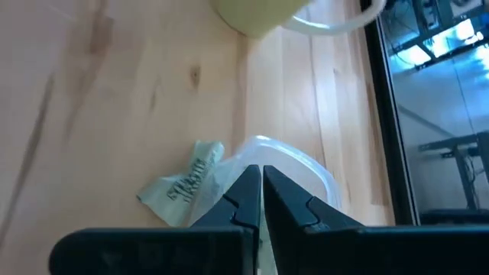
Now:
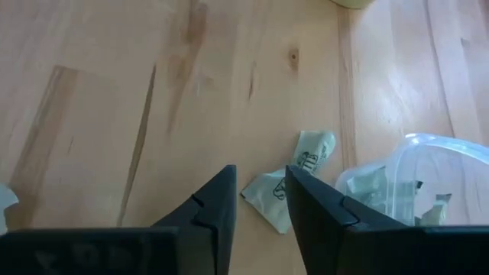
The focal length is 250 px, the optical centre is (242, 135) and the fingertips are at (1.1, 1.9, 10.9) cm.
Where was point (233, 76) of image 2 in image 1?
[136, 88]
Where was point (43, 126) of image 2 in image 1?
out of view
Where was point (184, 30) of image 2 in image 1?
[87, 40]
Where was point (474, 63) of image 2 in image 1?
[341, 89]
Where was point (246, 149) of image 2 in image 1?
[144, 156]
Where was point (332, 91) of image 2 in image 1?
[227, 107]
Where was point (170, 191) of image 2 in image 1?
[64, 194]
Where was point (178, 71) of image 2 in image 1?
[79, 81]
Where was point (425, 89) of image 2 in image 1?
[304, 110]
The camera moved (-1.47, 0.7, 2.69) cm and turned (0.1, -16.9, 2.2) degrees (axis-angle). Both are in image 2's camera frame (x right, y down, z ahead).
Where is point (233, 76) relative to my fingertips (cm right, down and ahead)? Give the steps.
Match in image 1: (136, 88)
Lens distortion: small
Without the rotation = (136, 88) rotated by (-0.1, 16.9, -2.2) degrees = (214, 94)
Parallax in x = 214 - 233 = -19 px
Pixels from centre = 214 - 242 = -28 px
Depth = (focal length * move right - pixels from centre * move ahead) / parallax = (250 * (-1.47) - (-28) * 2.69) / (-19) = (-367.5 - (-75.32)) / (-19) = -292.18 / (-19) = 15.4 cm
Right of the camera = (x - centre x) * depth / focal length = (233 - 242) * 15.4 / 250 = -0.6 cm
Down from the camera = (y - centre y) * depth / focal length = (76 - 135) * 15.4 / 250 = -3.6 cm
From the fingertips = (right, down, depth) - fingertips = (-0.6, -3.6, 15.4) - (1.1, 1.9, 10.9) = (-1.7, -5.5, 4.5) cm
Is that point where the fingertips would close? no
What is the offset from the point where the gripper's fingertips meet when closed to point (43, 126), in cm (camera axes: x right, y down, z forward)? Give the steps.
Match in image 1: out of view, so can't triangulate
Depth by eye ~ 10.9 cm
Right of the camera = (x - centre x) * depth / focal length = (43 - 242) * 10.9 / 250 = -8.7 cm
Down from the camera = (y - centre y) * depth / focal length = (126 - 135) * 10.9 / 250 = -0.4 cm
From the fingertips = (right, down, depth) - fingertips = (-8.7, -0.4, 10.9) - (1.1, 1.9, 10.9) = (-9.8, -2.3, 0.0) cm
Is that point where the fingertips would close? no
